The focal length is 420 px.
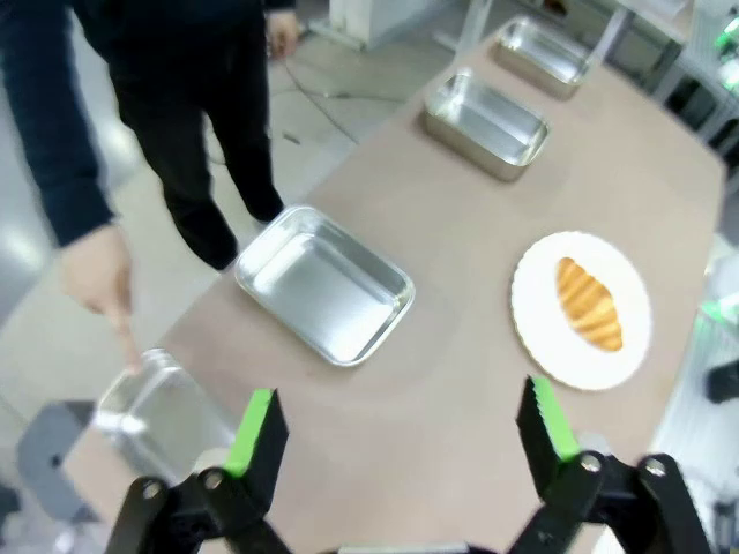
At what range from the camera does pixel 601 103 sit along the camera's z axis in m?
0.697

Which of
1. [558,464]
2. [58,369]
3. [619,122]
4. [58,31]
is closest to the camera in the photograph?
[558,464]

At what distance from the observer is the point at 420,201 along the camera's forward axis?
22.52 inches

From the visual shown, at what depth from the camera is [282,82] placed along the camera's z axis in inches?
72.14

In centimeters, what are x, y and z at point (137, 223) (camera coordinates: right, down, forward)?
(-94.8, -24.5, 152.2)

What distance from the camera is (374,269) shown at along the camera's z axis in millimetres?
496

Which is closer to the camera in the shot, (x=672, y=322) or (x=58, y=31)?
(x=58, y=31)

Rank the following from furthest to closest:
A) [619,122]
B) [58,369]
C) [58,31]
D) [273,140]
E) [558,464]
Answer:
[273,140] > [58,369] > [619,122] > [58,31] > [558,464]

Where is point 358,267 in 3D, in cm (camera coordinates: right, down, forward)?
(-1.4, -2.0, 51.4)

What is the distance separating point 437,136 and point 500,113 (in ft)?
0.407

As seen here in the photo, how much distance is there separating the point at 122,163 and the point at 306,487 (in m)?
1.777

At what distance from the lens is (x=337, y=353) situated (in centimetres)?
48.2

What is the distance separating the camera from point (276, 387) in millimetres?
465

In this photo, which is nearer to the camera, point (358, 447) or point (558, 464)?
point (558, 464)

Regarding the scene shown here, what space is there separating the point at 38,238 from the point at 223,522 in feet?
6.710

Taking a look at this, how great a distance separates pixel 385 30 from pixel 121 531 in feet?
7.779

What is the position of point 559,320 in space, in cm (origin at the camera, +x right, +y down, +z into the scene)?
(24.7, 4.8, 50.9)

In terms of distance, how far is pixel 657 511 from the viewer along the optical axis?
6.8 cm

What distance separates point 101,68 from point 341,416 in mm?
2529

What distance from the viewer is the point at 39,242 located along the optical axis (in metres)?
1.468

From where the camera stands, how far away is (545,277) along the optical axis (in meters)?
0.530

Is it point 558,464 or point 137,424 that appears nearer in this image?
point 558,464

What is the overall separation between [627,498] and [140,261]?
5.540 feet
